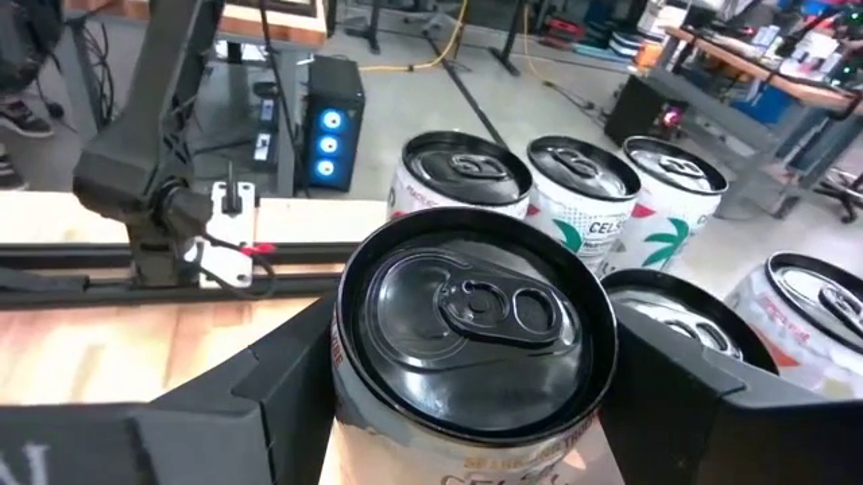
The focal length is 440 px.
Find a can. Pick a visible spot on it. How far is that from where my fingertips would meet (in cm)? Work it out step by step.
Where the fingertips would meet: pixel (471, 314), depth ≈ 10.9 cm
Can: pixel (475, 332), depth ≈ 8.0 cm
Forward = object depth - fingertip depth = 8.0 - 10.9 = -2.9 cm
Right of the fingertips ≈ -0.2 cm
Down from the fingertips ≈ -0.2 cm
Total distance = √(forward² + right² + down²) = √((-2.9)² + (-0.2)² + (-0.2)²) = 2.9 cm
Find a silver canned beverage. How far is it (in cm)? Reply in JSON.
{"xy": [684, 186], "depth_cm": 20.9}
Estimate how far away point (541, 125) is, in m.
3.33
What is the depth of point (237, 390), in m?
0.06
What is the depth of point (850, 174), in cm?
341.2
